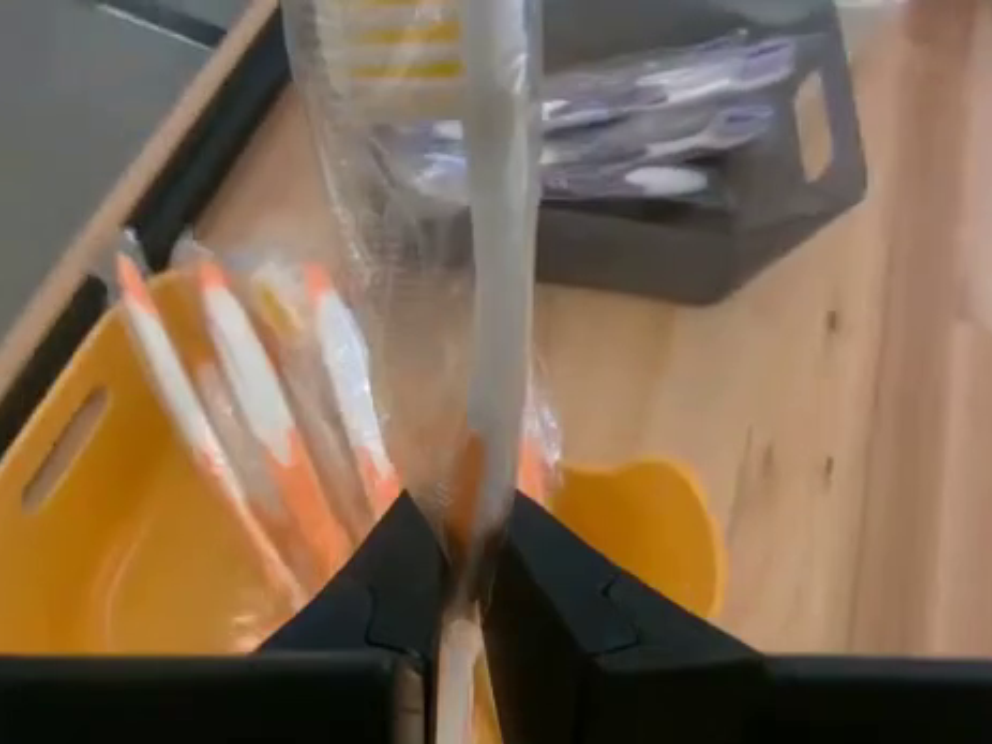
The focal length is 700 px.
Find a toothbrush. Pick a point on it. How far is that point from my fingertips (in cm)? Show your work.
Where the fingertips would meet: at (467, 514), depth ≈ 11.0 cm
Toothbrush: at (172, 387), depth ≈ 20.8 cm
Forward = object depth - fingertip depth = 20.8 - 11.0 = 9.8 cm
Right of the fingertips ≈ -7.9 cm
Down from the fingertips ≈ -2.1 cm
Total distance = √(forward² + right² + down²) = √(9.8² + (-7.9)² + (-2.1)²) = 12.8 cm
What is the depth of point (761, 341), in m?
0.321
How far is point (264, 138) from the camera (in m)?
0.347
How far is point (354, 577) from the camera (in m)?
0.072
